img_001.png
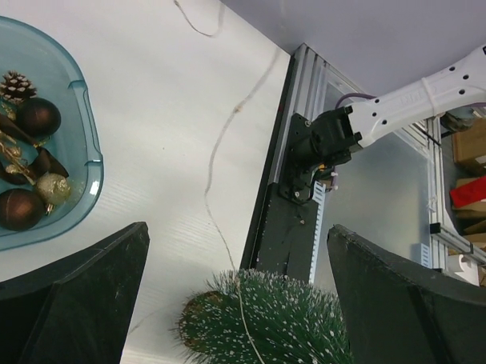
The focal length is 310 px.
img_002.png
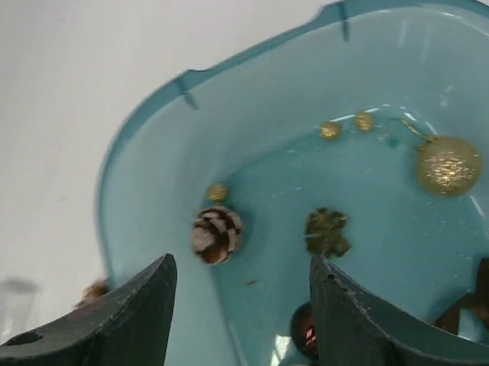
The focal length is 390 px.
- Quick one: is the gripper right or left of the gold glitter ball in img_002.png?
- Left
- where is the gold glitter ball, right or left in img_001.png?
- Left
